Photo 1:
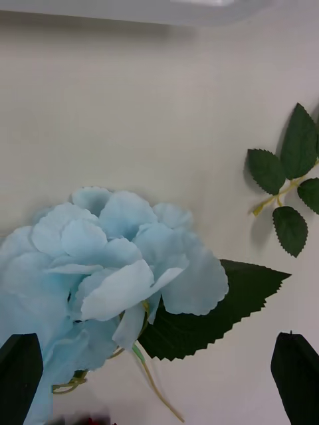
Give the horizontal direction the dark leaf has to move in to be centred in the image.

left

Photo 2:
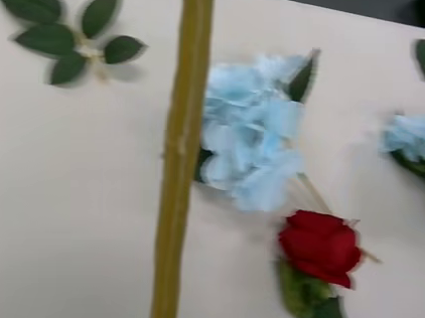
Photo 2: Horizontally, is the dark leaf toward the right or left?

left

